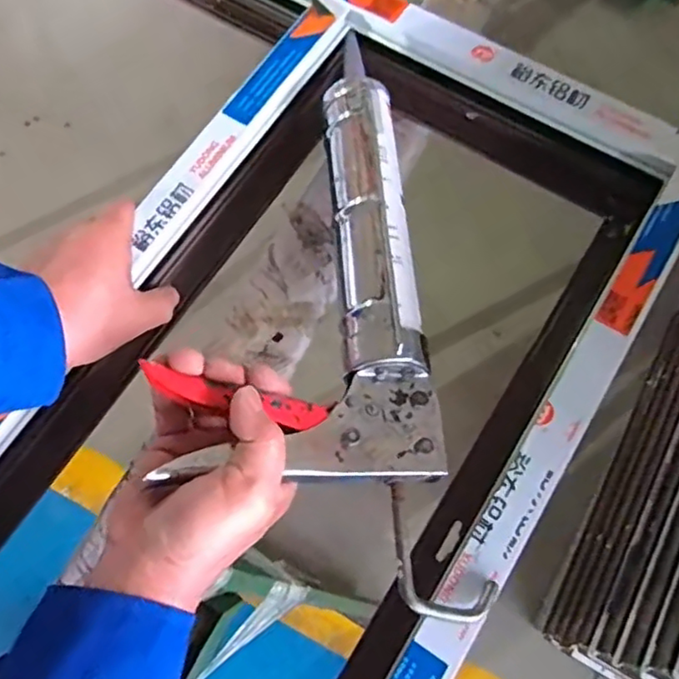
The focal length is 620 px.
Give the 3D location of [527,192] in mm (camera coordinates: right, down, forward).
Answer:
(365, -286, 1202)

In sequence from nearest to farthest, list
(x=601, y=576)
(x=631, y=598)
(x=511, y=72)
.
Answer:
(x=511, y=72)
(x=631, y=598)
(x=601, y=576)

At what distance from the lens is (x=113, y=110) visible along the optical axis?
1582 millimetres

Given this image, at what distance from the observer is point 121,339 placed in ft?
1.350

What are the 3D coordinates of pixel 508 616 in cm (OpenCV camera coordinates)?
(31.6, 51.8, 115.9)

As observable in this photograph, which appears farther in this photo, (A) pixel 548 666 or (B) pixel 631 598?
(A) pixel 548 666

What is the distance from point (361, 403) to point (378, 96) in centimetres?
23.6

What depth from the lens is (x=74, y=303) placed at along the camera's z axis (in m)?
0.383

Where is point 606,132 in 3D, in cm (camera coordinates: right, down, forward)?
(20.1, -15.6, 46.6)

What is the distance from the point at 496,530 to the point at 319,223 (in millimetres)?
276

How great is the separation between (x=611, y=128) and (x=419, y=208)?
2.714 ft

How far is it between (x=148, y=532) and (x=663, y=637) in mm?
615

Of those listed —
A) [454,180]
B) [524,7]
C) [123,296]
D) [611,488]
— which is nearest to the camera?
[123,296]

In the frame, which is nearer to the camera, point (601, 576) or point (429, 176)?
point (601, 576)

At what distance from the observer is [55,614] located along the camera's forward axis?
1.027ft

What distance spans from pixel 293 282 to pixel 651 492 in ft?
2.228

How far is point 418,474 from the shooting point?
353mm

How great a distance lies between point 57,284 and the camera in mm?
384

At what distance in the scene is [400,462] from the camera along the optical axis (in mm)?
353

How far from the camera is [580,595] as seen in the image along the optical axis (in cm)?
93.7

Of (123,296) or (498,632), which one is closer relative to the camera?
(123,296)

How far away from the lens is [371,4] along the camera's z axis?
1.654ft

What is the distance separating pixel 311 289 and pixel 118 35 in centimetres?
147.5
